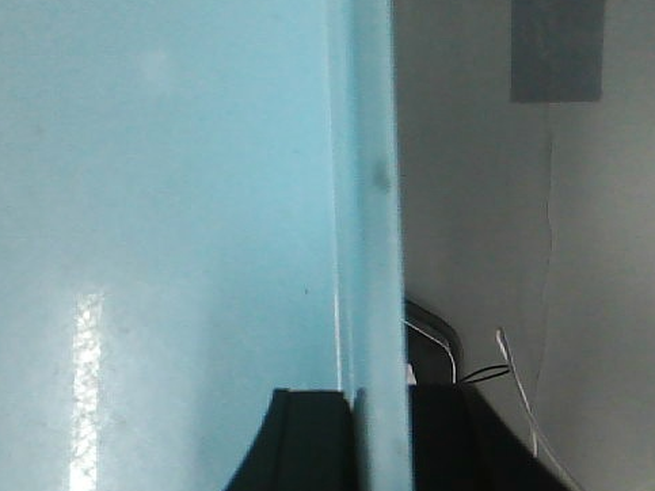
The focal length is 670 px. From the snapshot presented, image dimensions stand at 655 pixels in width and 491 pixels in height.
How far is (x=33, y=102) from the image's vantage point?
0.588ft

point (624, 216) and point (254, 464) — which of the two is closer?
point (254, 464)

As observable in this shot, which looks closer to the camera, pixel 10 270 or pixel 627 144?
pixel 10 270

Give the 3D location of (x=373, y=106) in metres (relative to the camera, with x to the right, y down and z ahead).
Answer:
(0.008, -0.024, 0.115)

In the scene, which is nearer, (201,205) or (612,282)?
(201,205)

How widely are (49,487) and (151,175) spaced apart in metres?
0.085

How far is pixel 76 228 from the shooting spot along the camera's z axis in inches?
6.97

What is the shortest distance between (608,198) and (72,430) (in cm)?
92.7

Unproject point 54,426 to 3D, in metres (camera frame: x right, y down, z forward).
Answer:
(-0.070, 0.047, 0.177)

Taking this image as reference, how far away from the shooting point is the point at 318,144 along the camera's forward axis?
0.614ft

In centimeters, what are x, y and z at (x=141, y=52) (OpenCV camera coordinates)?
(-4.8, -5.0, 17.9)

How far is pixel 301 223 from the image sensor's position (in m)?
0.186

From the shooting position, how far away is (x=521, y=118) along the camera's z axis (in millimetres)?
998

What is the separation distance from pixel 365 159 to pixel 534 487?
2.32 inches

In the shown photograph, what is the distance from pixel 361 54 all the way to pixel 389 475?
0.069m

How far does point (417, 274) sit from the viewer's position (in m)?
1.148

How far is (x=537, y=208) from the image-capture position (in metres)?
0.974

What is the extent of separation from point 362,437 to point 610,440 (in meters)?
1.009

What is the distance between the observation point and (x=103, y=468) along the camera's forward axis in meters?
0.178

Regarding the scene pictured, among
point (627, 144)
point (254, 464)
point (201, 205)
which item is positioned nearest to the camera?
point (254, 464)

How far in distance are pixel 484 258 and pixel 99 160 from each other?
2.857 feet

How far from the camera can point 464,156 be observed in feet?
3.320

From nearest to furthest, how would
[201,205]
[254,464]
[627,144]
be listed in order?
1. [254,464]
2. [201,205]
3. [627,144]
